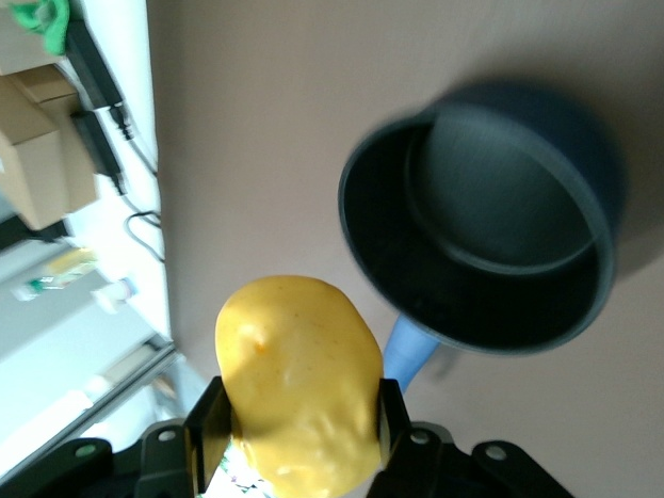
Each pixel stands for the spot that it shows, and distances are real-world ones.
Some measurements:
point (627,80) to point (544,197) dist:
0.083 metres
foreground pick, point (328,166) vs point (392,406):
Point (392,406)
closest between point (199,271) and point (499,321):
Point (499,321)
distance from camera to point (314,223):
0.463 metres
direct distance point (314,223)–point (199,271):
0.370 metres
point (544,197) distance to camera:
0.280 metres
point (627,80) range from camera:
0.221 metres
